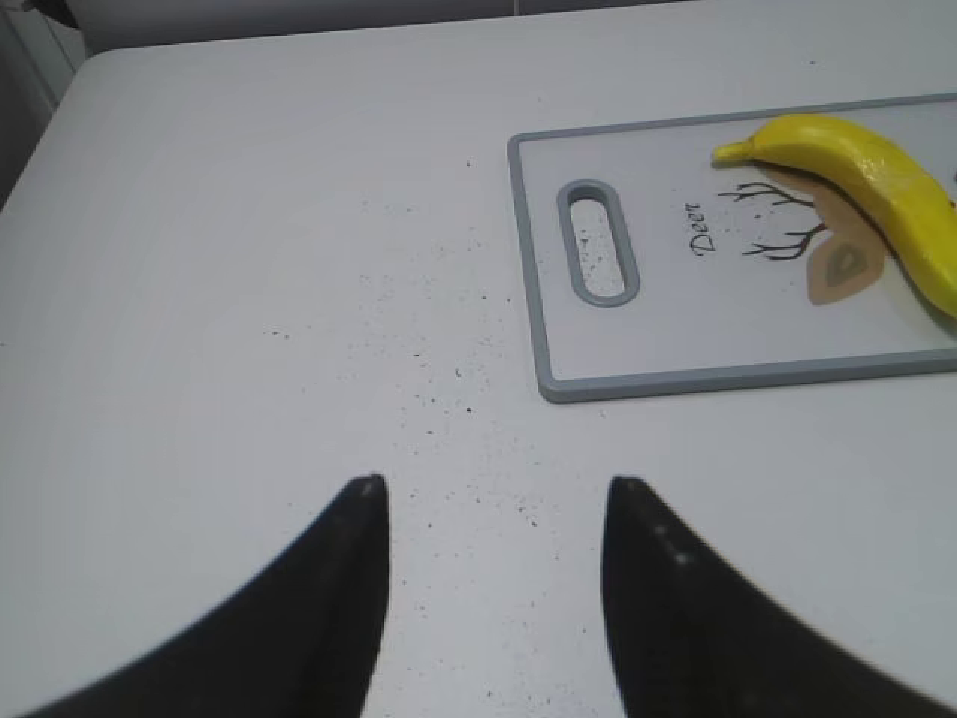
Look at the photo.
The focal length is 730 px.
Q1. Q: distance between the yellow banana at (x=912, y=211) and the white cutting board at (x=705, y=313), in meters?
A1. Approx. 0.128 m

